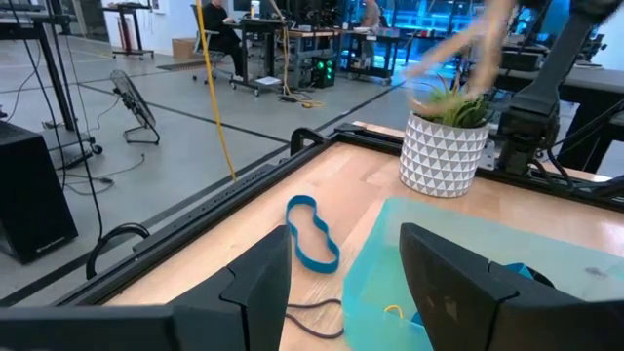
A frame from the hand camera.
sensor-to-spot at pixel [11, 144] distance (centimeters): 128
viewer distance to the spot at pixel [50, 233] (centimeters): 151
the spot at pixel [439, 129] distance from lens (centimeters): 49
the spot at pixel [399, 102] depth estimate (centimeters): 465
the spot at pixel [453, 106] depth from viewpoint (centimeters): 49
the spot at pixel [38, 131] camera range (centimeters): 272
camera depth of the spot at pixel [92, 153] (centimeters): 249
